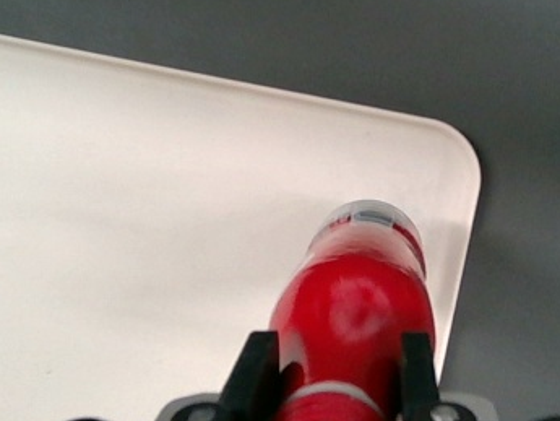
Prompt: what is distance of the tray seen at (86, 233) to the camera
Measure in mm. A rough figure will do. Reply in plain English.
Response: Close to 420 millimetres.

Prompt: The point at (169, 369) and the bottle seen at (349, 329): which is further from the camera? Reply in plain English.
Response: The point at (169, 369) lies farther out.

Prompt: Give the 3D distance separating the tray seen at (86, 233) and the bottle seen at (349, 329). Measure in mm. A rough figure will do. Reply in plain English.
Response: ~300 millimetres

